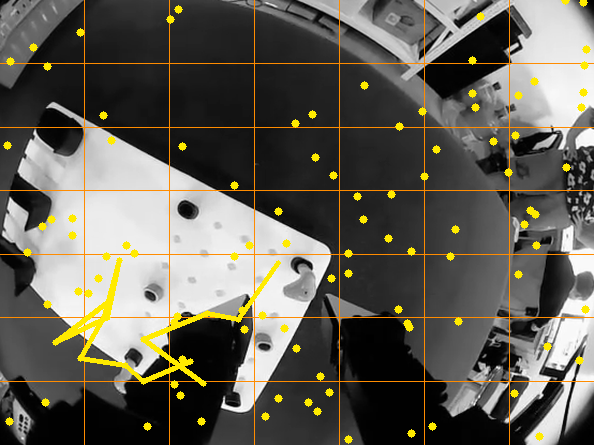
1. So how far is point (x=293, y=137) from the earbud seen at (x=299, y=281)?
10.2 centimeters
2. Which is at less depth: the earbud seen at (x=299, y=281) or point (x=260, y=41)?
the earbud seen at (x=299, y=281)
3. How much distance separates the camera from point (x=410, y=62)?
101.6 centimeters
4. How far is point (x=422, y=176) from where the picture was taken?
19.2 centimeters
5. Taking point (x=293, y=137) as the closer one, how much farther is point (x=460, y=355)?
5.9 centimeters
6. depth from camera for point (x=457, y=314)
20.8 centimeters
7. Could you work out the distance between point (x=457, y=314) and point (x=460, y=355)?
8.7 centimeters
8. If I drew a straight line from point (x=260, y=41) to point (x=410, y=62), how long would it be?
140.2 centimeters
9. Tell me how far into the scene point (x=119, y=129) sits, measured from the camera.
12.3 centimeters
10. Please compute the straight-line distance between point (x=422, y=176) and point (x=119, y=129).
26.8 centimeters
